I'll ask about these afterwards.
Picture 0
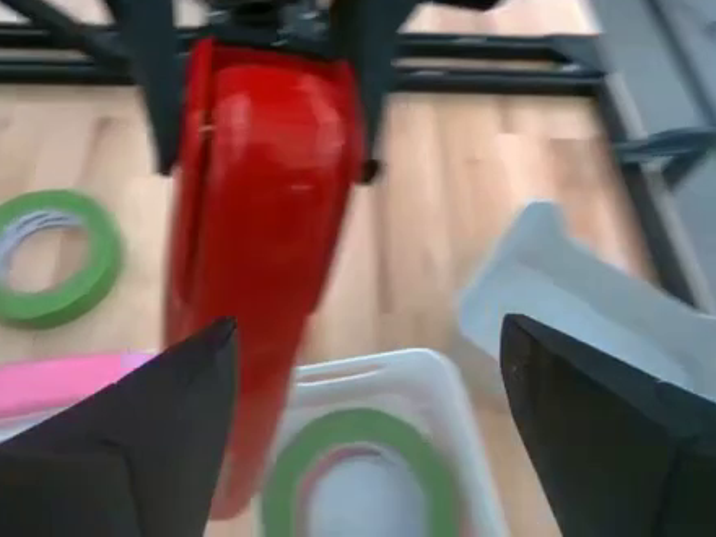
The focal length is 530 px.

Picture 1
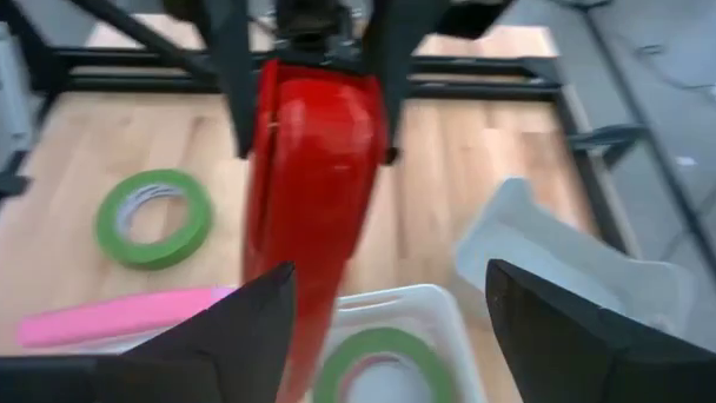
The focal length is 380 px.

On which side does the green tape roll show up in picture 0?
Left.
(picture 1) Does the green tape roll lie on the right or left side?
Left.
